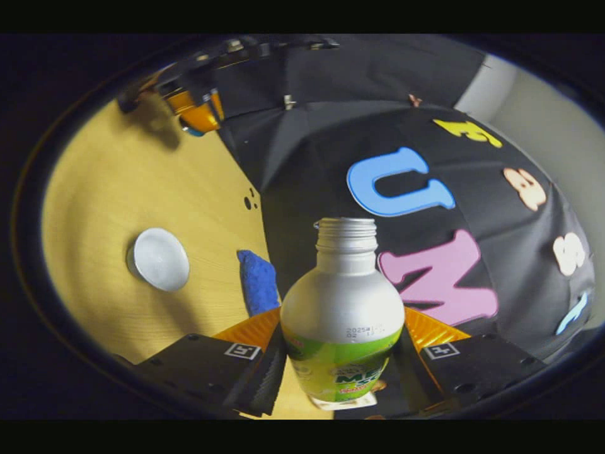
> I'm checking: point x=211, y=191 further than 30 centimeters from the camera? Reply YES or NO.
YES
> At what distance from the camera does point x=385, y=241 appear?
about 51.3 centimeters
> Which one is less deep in the scene, point x=384, y=261 or point x=361, y=277?
point x=361, y=277
